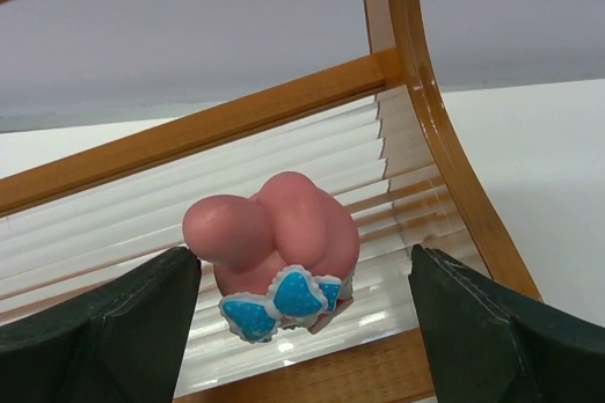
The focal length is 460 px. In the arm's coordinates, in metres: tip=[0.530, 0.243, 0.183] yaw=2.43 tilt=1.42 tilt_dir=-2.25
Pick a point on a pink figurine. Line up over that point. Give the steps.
Pink figurine: at (282, 247)
Going straight down, the gripper lands at: (298, 239)
Error right in the image ≈ 0.003 m
Error up in the image ≈ -0.016 m
Image right, in the arm's axes = (cos(yaw), sin(yaw)) = (cos(2.43), sin(2.43)) = (-0.757, 0.653)
Image up, in the arm's axes = (-sin(yaw), cos(yaw)) = (-0.653, -0.757)
Move = error right × image right + error up × image up = 0.003 × (-0.757, 0.653) + (-0.016) × (-0.653, -0.757) = (0.008, 0.014) m
Goal = tip + move = (0.530, 0.243) + (0.008, 0.014) = (0.538, 0.257) m
Distance to move = √(0.008² + 0.014²) = 0.016 m
Lined up before moving (within 0.02 m)? 0.016 < 0.02, so yes
